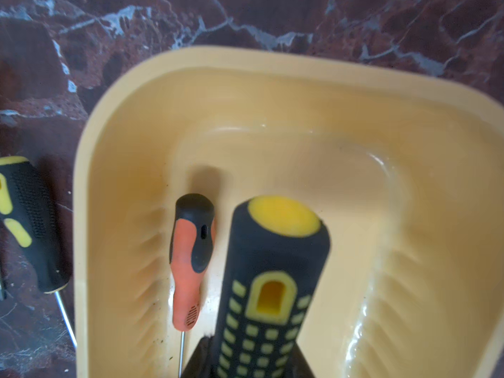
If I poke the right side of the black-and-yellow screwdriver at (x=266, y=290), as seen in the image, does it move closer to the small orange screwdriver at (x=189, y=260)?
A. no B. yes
B.
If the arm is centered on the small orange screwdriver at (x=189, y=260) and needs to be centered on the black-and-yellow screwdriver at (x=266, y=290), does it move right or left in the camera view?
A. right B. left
A.
